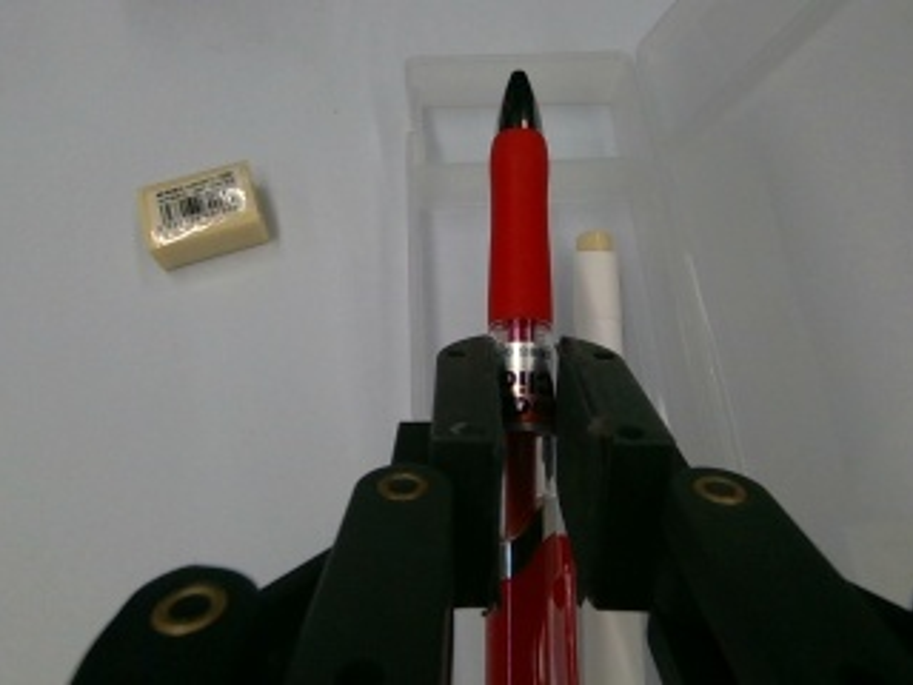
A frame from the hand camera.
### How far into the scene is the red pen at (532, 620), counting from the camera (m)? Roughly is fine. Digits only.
0.08

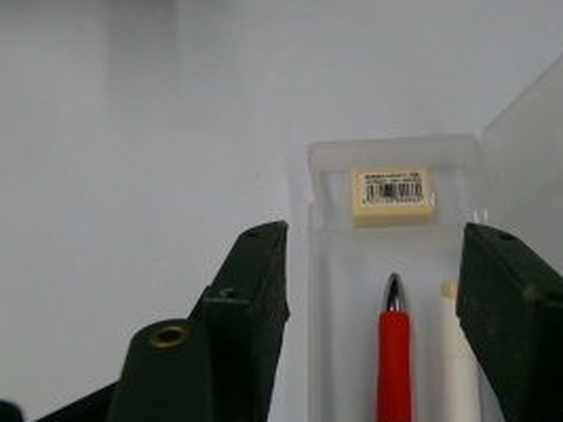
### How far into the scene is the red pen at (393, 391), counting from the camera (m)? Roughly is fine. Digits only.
0.15

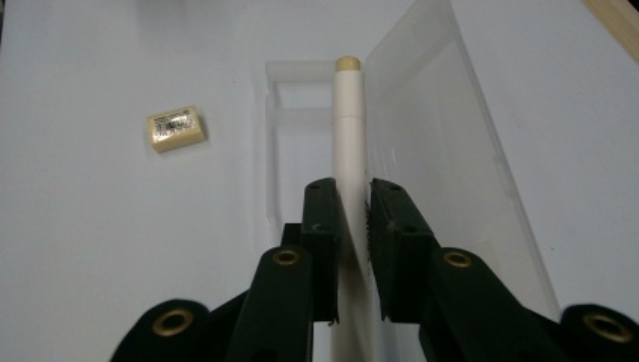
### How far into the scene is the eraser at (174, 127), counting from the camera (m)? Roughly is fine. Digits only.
0.21

